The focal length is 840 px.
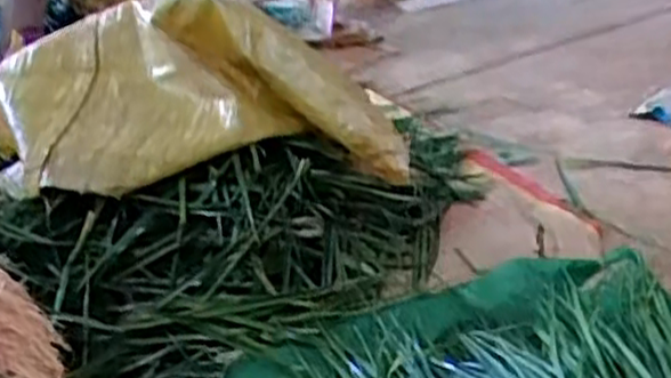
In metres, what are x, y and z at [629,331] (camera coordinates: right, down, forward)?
(0.331, 0.161, 0.938)

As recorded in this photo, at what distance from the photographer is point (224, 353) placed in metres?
0.98

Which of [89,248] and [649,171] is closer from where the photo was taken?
[89,248]

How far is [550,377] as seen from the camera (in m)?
0.85

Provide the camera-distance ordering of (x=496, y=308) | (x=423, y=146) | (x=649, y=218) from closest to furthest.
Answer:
(x=496, y=308)
(x=649, y=218)
(x=423, y=146)

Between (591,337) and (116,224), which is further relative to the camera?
(116,224)

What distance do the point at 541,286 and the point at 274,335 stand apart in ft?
1.06

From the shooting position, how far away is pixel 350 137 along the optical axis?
42.41 inches

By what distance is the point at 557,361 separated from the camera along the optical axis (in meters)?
0.88

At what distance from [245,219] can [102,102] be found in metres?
0.27

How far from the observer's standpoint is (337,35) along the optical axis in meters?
1.90

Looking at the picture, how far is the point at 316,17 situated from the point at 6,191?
901mm

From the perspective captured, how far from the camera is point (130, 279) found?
104.5 cm

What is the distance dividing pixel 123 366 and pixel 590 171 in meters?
0.75

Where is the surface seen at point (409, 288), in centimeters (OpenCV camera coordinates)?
(9.3, 12.6, 106.5)

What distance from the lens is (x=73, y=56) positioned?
1.15 m

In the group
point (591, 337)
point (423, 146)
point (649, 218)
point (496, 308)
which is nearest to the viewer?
point (591, 337)

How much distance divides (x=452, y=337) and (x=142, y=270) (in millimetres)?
389

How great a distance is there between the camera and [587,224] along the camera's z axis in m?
1.21

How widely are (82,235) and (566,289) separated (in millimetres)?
582

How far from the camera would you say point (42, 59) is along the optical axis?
114.2cm

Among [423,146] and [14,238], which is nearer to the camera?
[14,238]

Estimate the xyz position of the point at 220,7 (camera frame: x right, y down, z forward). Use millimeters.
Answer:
(-147, -232, 1077)
